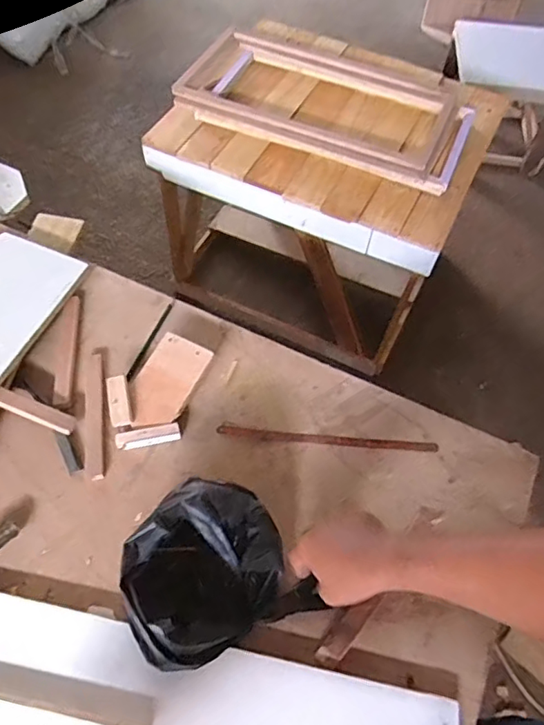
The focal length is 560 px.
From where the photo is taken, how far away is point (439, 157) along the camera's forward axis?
1.345 metres

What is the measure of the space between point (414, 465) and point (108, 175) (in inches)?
72.15

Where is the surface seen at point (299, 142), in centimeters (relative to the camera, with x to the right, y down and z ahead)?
(6.6, -53.5, 135.1)

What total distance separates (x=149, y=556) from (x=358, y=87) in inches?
52.29

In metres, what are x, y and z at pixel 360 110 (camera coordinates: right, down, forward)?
(0.233, -0.660, 1.456)

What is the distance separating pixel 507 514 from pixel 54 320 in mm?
726

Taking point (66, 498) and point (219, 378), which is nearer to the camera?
point (66, 498)

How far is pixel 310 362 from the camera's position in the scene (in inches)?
33.69

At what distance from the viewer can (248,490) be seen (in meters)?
0.716

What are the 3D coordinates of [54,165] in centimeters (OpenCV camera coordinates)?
(-94.3, -85.4, 240.4)

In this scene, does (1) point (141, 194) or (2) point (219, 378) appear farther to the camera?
(1) point (141, 194)

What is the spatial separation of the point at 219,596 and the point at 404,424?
35.2cm

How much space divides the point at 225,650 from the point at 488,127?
4.595ft

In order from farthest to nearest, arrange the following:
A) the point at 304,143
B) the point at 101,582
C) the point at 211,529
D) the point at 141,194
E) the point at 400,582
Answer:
the point at 141,194
the point at 304,143
the point at 101,582
the point at 211,529
the point at 400,582

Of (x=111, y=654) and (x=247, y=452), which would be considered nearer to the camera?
(x=111, y=654)

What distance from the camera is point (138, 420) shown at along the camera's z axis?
77.3cm

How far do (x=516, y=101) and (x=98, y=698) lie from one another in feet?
7.735

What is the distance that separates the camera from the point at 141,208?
212.6 cm

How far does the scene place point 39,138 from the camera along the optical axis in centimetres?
252.3

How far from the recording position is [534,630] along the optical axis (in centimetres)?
42.8

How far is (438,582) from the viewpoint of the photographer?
0.479 meters

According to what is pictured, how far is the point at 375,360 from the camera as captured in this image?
1741 millimetres

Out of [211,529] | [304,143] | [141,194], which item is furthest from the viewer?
[141,194]
